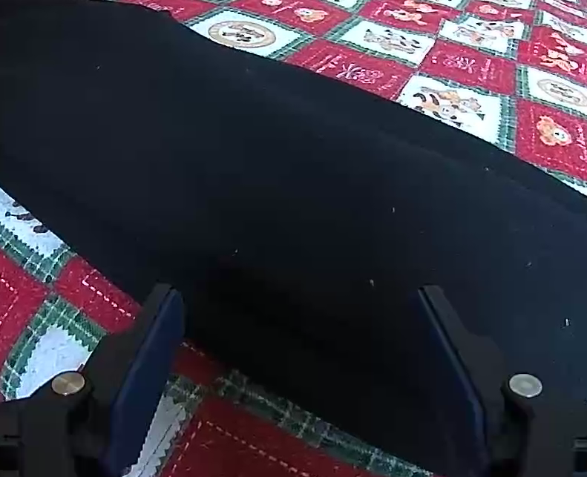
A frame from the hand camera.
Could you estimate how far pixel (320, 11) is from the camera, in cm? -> The camera is 39.9 centimetres from pixel (320, 11).
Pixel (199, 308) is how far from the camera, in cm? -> Roughly 17.3 centimetres.
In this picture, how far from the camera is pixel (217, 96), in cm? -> About 23.2 centimetres from the camera.
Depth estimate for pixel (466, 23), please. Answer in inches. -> It's roughly 17.9 inches from the lens.
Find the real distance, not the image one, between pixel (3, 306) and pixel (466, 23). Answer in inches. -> 20.3 inches or so.
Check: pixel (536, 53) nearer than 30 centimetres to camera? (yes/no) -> no
